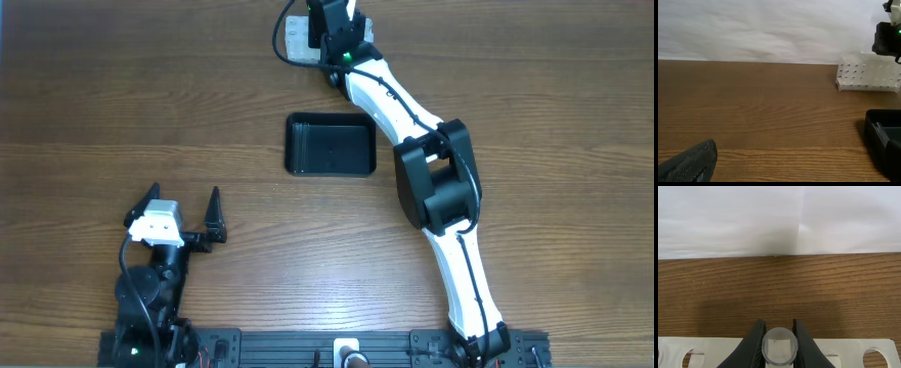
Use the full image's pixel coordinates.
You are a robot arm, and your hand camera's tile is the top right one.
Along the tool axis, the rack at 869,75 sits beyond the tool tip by 37.2 cm.
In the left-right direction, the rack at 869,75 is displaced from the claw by 18.2 cm right.
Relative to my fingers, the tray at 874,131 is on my right.
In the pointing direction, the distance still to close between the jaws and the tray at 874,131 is 17.1 cm.
